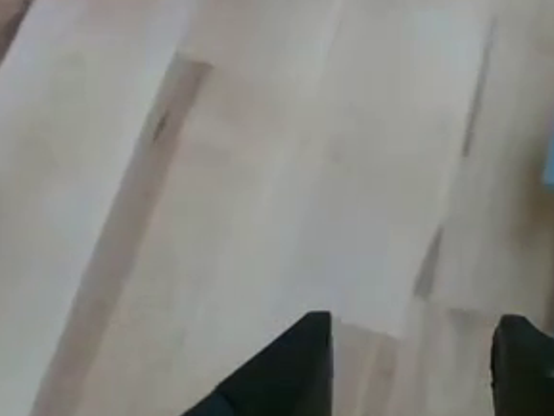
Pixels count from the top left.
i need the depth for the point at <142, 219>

7.0 in.

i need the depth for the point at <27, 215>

7.0 in.

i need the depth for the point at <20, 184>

7.1 in.

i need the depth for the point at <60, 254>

6.9 in.

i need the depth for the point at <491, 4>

8.2 in.

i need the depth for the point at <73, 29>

7.7 in.

